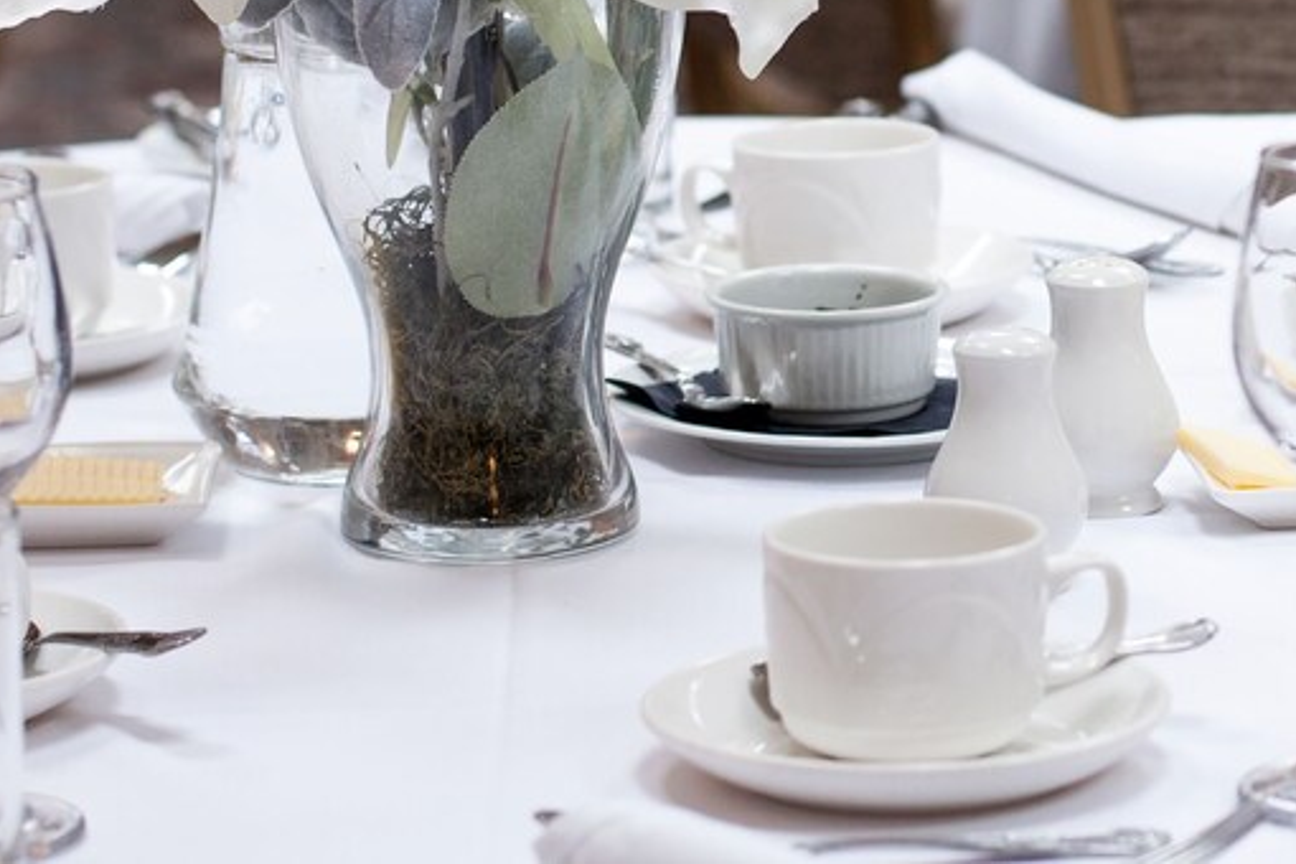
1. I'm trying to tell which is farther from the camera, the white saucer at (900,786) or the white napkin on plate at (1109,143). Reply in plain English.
Of the white saucer at (900,786) and the white napkin on plate at (1109,143), the more remote from the camera is the white napkin on plate.
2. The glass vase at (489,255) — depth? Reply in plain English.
Along the camera's viewing axis, the glass vase at (489,255) is 1.59 m out.
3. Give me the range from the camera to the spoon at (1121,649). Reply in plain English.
Judging by eye, the spoon at (1121,649) is 1.51 m from the camera.
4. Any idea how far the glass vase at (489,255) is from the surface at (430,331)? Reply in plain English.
The distance from the glass vase at (489,255) to the surface at (430,331) is 0.03 m.
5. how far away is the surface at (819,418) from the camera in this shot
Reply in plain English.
The camera is separated from the surface at (819,418) by 1.74 m.
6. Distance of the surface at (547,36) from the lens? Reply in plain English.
The depth of the surface at (547,36) is 1.60 m.
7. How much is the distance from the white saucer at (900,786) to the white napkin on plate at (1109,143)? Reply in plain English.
The distance of the white saucer at (900,786) from the white napkin on plate at (1109,143) is about 0.77 m.
